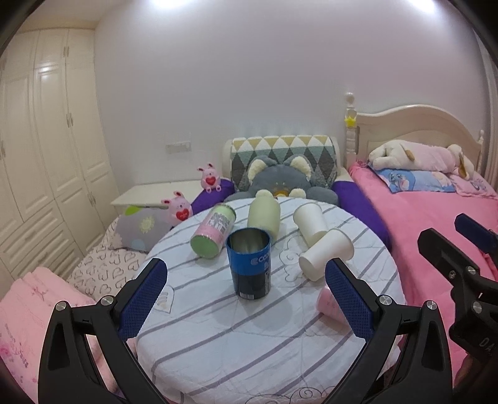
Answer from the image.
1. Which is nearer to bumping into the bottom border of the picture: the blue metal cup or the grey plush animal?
the blue metal cup
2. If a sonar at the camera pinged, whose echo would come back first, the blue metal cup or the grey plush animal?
the blue metal cup
